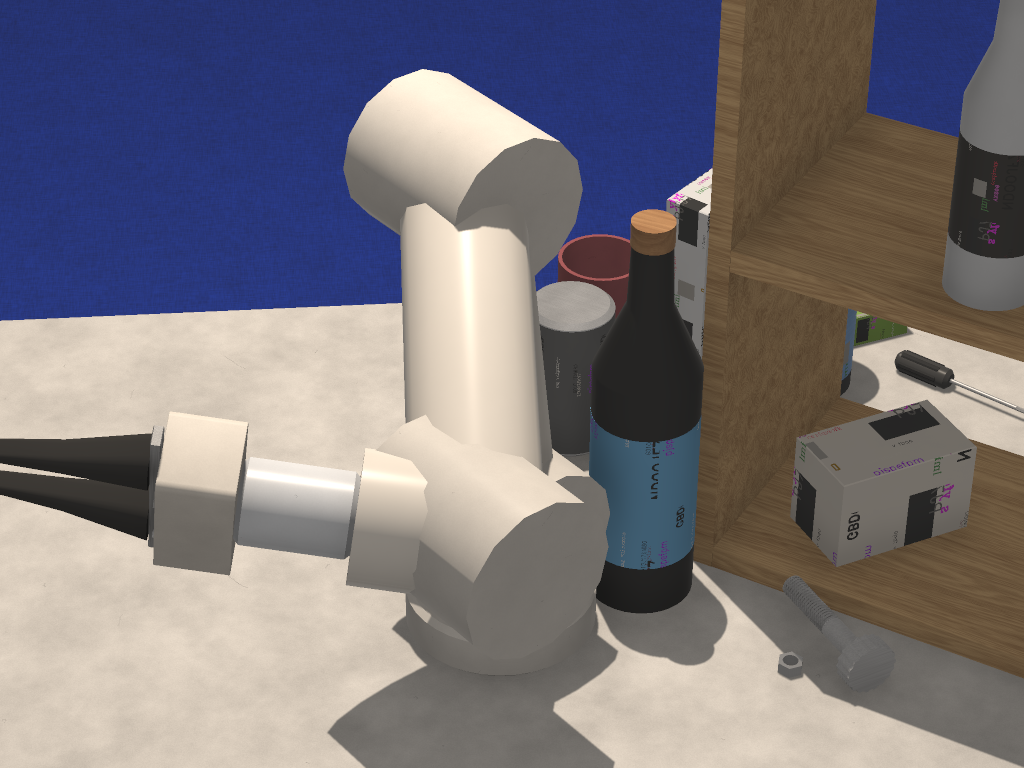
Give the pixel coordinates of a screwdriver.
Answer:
(937, 374)

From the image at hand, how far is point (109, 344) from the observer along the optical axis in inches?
84.23

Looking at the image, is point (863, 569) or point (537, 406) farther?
point (863, 569)

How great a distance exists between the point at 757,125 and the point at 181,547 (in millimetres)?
495

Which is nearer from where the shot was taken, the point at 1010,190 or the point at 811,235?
the point at 1010,190

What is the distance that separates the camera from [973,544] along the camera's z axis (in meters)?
1.904

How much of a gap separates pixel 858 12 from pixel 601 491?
380 mm

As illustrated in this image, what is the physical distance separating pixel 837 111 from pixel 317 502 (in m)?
0.571

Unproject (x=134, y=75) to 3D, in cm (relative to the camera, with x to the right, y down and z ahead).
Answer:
(-58.0, -47.4, 405.6)

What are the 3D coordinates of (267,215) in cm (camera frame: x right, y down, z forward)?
(-34.4, -23.7, 372.0)

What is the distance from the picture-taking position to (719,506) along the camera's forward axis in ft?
6.184

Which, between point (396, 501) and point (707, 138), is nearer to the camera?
point (396, 501)

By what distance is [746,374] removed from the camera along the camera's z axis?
1852 mm

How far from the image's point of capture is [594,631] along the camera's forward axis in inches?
72.80

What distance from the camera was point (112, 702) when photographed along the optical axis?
1786 millimetres

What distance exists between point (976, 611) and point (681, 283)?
356 mm

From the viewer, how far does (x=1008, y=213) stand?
1654mm

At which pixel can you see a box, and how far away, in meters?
(882, 482), 1.855 meters

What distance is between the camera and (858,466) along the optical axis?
1859 mm
